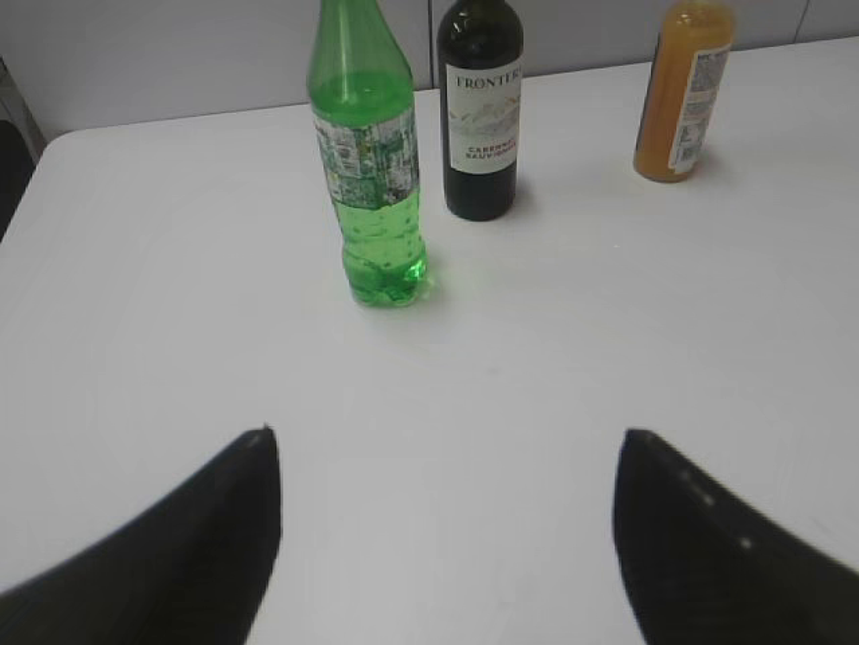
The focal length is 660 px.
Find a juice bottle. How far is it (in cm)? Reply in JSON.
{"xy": [682, 94], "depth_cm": 53.2}
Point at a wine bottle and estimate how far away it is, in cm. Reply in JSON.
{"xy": [479, 113], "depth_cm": 47.5}
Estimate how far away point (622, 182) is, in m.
0.599
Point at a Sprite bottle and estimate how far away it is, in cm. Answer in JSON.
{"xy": [369, 161], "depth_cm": 39.2}
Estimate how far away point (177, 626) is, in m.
0.078
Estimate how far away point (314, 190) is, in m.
0.602
